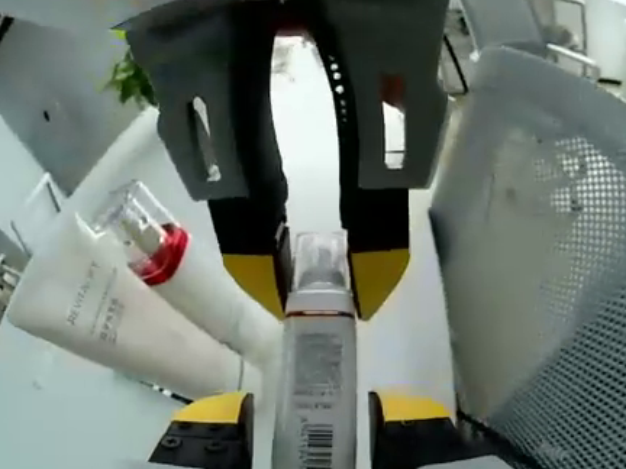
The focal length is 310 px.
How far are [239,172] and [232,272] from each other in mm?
40

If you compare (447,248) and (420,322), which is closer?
(420,322)

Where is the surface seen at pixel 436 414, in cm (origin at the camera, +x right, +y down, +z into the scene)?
(3.9, 5.4, 7.6)

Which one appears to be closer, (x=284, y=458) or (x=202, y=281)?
(x=284, y=458)

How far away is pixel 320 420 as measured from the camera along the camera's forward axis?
85 mm

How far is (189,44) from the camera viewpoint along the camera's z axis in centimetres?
6.5

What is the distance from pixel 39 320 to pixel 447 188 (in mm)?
291

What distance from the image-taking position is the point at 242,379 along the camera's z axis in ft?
0.65

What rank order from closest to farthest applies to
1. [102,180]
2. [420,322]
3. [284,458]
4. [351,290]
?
[284,458] → [351,290] → [420,322] → [102,180]

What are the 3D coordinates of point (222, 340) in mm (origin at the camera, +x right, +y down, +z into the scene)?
(-62, 73, 196)

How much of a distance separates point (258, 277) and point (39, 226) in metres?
1.30

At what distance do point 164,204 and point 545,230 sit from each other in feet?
1.70

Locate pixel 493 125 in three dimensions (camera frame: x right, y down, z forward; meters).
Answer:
(0.127, -0.079, 0.180)

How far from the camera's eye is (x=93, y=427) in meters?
0.23

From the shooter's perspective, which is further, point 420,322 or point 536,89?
point 420,322

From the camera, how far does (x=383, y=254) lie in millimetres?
102

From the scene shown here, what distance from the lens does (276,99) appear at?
62.9cm

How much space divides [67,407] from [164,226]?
0.35 meters

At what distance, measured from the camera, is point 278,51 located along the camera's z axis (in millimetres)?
892

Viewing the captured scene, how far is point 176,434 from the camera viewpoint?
0.215ft

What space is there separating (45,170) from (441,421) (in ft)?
11.73

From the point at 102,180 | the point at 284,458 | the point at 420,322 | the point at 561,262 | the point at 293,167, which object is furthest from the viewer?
the point at 102,180

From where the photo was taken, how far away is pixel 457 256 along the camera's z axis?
23.3 centimetres
